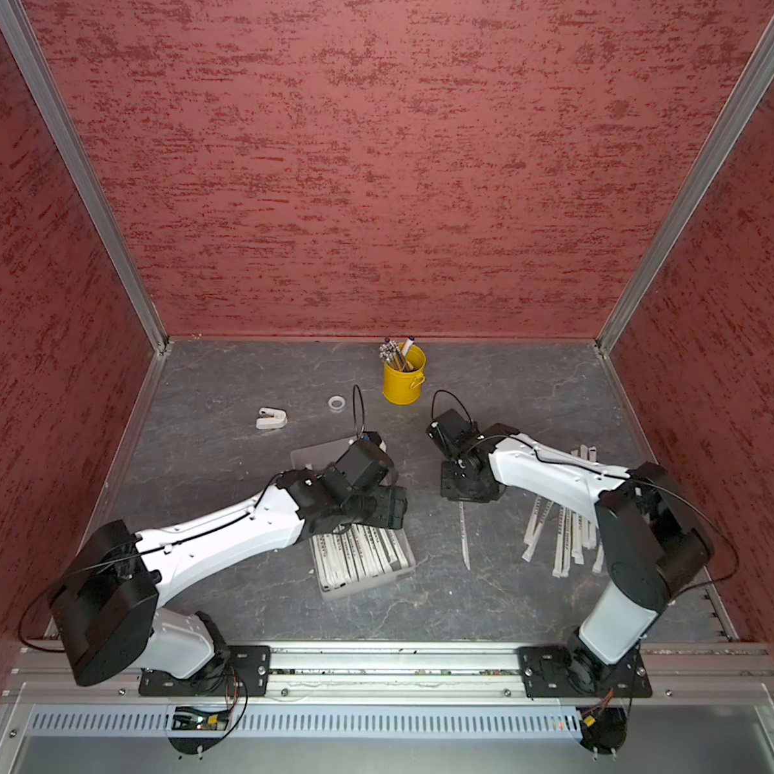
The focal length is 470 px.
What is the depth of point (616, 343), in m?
1.24
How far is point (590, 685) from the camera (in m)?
0.67
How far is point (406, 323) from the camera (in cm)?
123.9
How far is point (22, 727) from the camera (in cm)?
70.8
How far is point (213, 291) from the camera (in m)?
1.15
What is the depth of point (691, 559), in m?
0.48
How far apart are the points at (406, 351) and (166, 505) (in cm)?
60.1
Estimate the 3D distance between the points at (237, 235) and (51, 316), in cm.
39.7
